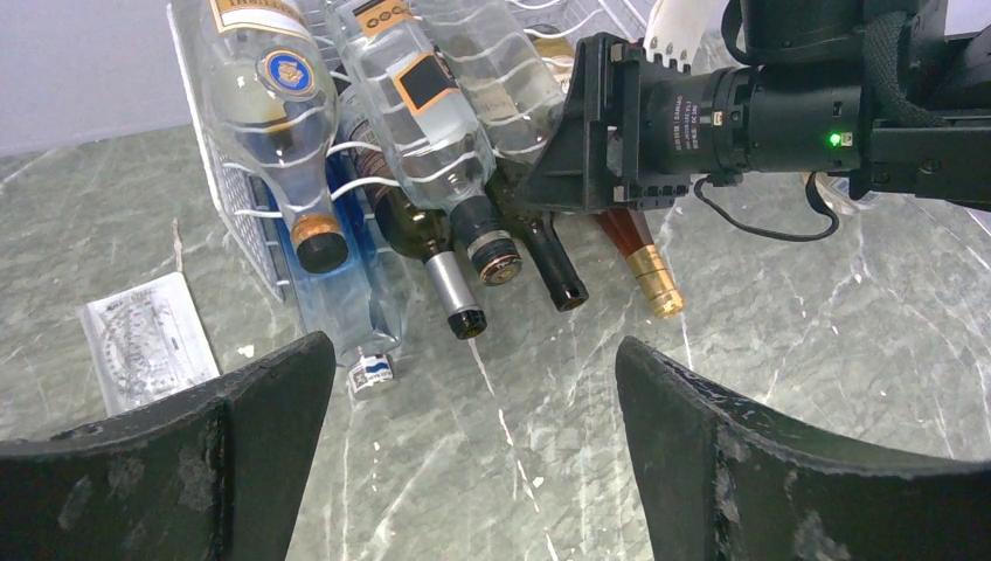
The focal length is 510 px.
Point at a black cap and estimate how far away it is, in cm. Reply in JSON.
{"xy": [321, 251], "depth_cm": 29.0}
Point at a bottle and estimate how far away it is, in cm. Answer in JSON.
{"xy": [414, 104], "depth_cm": 33.0}
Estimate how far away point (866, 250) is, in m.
0.54
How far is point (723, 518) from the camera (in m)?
0.08
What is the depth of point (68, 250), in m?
0.44
